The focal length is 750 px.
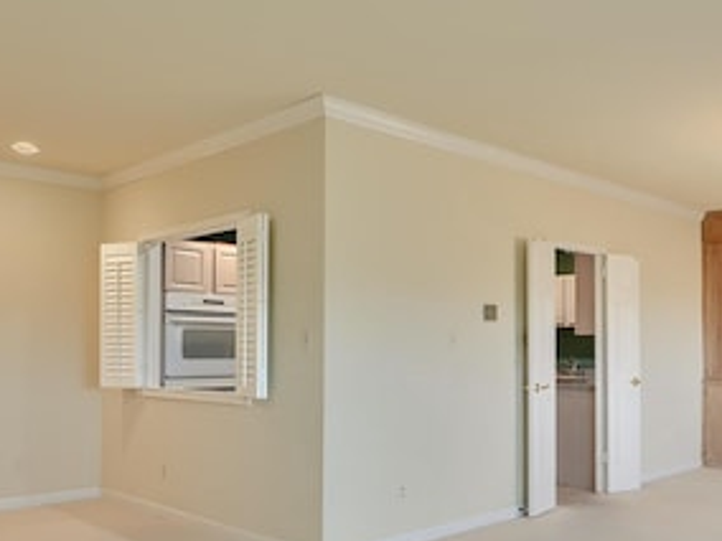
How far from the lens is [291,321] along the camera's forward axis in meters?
4.75

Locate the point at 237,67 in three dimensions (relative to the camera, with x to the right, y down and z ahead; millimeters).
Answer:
(-589, -1034, 4182)

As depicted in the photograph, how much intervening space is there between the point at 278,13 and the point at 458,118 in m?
1.60

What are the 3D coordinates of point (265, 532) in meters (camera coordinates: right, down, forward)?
(-0.57, 1.66, 4.78)

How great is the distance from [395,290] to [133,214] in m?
2.68

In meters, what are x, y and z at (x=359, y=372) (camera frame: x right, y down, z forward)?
(0.02, 0.63, 4.61)

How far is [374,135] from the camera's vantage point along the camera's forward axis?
4.84 metres

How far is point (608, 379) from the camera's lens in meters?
6.07

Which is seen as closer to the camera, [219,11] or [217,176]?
[219,11]

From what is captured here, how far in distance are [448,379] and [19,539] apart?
3013mm

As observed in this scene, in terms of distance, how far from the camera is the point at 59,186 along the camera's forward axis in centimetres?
687

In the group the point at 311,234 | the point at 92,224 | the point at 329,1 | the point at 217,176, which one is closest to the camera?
the point at 329,1

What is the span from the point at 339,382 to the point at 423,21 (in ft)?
6.93

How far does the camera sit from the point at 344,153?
4683 mm

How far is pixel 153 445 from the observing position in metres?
6.04

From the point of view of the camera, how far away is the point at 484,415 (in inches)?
205

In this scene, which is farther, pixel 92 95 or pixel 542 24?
pixel 92 95

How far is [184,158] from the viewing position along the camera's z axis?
19.4ft

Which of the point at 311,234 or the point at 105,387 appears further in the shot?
the point at 105,387

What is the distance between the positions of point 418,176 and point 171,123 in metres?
1.62

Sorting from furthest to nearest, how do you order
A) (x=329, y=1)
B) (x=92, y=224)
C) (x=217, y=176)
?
(x=92, y=224)
(x=217, y=176)
(x=329, y=1)

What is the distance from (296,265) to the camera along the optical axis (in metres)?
4.73

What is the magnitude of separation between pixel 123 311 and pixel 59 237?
3.49ft
